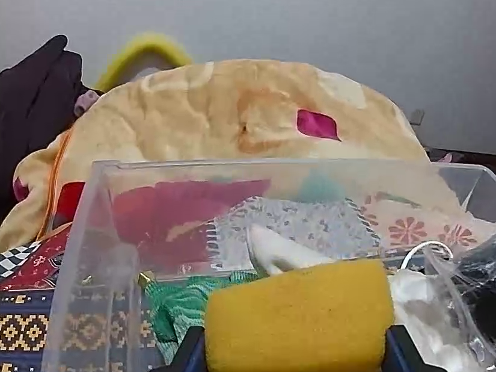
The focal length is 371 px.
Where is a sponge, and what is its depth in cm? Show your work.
Pixel: (297, 325)
Opposite edges: (205, 336), (394, 318)
Span in the image = sqrt((394 - 205)^2 + (336 - 318)^2) = 190 px
Real span: about 5.9 cm
Distance = focal length * real span / span in the image = 371 * 5.9 / 190 = 11.5 cm
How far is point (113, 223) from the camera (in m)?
0.186
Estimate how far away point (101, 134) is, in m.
0.557
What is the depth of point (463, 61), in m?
1.595
